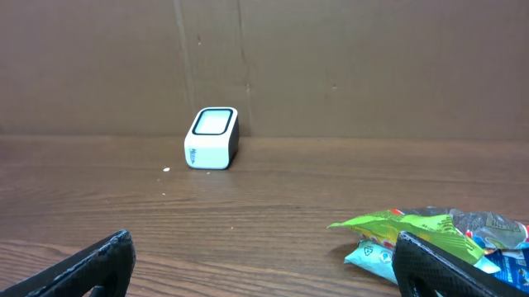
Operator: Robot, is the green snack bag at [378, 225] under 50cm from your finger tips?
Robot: yes
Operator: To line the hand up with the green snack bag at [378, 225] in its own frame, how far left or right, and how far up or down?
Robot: 11.5cm to the right and 11.0cm down
